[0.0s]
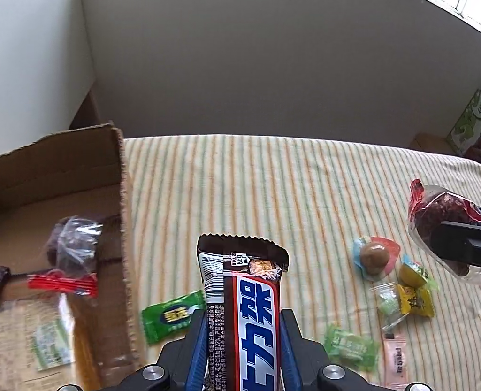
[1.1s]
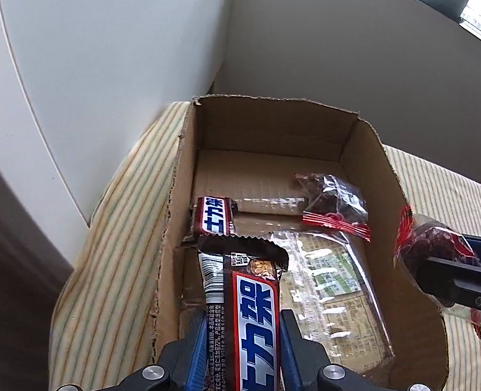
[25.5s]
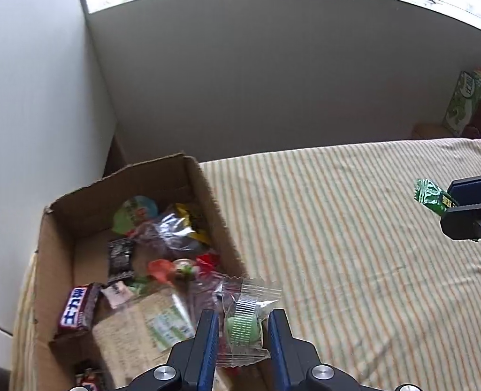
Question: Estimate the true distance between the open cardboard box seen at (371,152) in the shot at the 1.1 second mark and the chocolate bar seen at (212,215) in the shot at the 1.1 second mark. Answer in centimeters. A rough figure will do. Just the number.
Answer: 16

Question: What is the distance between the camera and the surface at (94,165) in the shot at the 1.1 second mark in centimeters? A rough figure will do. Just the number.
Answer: 20

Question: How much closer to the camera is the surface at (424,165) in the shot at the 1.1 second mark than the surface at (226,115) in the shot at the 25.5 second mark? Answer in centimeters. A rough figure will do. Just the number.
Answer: 43

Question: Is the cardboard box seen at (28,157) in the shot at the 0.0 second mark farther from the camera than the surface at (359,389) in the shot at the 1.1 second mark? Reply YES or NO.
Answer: YES

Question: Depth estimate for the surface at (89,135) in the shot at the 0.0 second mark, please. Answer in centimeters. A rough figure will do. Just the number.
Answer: 21

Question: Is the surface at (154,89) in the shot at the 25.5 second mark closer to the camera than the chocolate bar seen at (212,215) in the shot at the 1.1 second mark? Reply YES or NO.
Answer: NO

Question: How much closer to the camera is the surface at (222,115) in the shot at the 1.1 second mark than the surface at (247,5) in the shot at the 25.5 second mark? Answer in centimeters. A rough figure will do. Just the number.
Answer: 30

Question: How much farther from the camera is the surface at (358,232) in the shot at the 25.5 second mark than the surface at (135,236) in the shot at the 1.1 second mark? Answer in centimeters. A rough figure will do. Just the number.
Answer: 6

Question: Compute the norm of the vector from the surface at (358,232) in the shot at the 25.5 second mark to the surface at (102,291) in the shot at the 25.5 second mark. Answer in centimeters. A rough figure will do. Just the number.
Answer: 26

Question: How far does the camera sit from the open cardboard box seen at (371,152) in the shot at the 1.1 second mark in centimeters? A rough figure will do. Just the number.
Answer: 24

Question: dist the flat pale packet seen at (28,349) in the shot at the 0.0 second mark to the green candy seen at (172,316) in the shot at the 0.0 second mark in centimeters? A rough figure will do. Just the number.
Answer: 10

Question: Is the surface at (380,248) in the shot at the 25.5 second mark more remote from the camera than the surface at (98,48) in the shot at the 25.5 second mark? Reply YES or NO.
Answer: NO

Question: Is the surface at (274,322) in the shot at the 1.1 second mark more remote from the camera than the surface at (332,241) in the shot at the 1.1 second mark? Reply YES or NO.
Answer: NO

